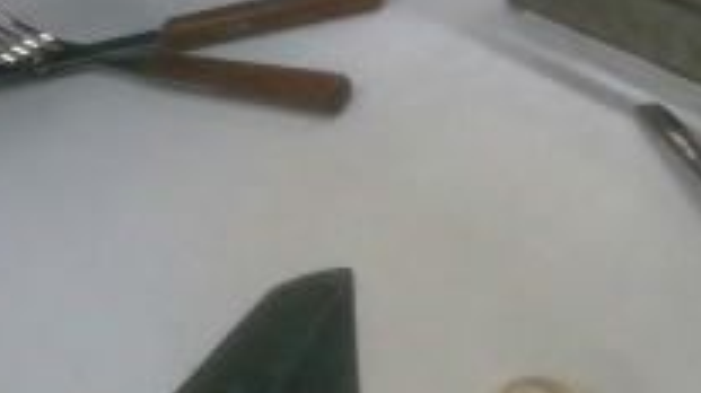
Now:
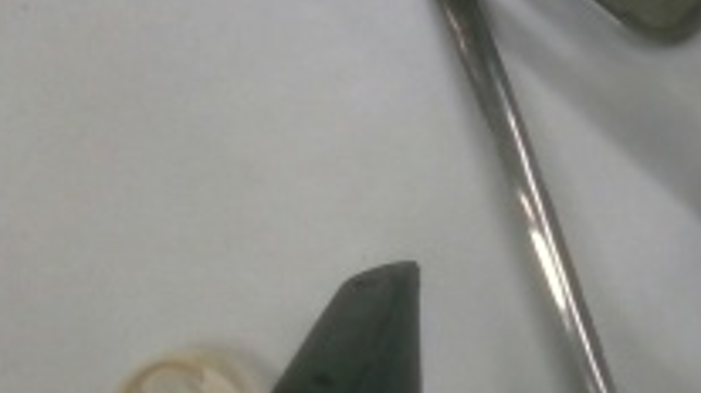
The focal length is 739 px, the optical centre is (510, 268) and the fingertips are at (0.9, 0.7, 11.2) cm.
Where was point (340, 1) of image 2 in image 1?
[580, 144]
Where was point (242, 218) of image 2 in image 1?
[539, 292]
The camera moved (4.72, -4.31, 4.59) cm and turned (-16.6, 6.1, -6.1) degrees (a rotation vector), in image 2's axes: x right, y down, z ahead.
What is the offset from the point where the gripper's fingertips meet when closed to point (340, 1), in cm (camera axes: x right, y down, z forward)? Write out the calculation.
Same point in image 1: (580, 144)
Lens distortion: small
With the camera's turn undone = (580, 144) rotated by (16.6, -6.1, 6.1) degrees = (530, -88)
Shift in x = 530 − 340 = 190 px
Pixels from centre = 530 − 510 = 20 px
Depth = (focal length × move right − pixels from centre × move ahead) ÷ shift = (739 × 4.72 − 20 × 4.59) ÷ 190 = (3488.08 − 91.8) ÷ 190 = 3396.28 ÷ 190 = 17.9 cm
Right of the camera = (x − centre x) × depth ÷ focal length = (340 − 510) × 17.9 ÷ 739 = -4.1 cm
Down from the camera = (y − centre y) × depth ÷ focal length = (1 − 268) × 17.9 ÷ 739 = -6.5 cm
From the fingertips = (right, down, depth) − fingertips = (-4.1, -6.5, 17.9) − (0.9, 0.7, 11.2) = (-5.0, -7.2, 6.7) cm
Between the fingers? no
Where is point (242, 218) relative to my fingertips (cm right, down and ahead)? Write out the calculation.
Same point in image 1: (539, 292)
Lens distortion: small
With the camera's turn undone = (539, 292) rotated by (16.6, -6.1, 6.1) degrees = (468, 72)
Shift in x = 468 − 242 = 226 px
Pixels from centre = 468 − 510 = -42 px
Depth = (focal length × move right − pixels from centre × move ahead) ÷ shift = (739 × 4.72 − (-42) × 4.59) ÷ 226 = (3488.08 − (-192.78)) ÷ 226 = 3680.86 ÷ 226 = 16.3 cm
Right of the camera = (x − centre x) × depth ÷ focal length = (242 − 510) × 16.3 ÷ 739 = -5.9 cm
Down from the camera = (y − centre y) × depth ÷ focal length = (218 − 268) × 16.3 ÷ 739 = -1.1 cm
From the fingertips = (right, down, depth) − fingertips = (-5.9, -1.1, 16.3) − (0.9, 0.7, 11.2) = (-6.8, -1.8, 5.1) cm
Between the fingers? no
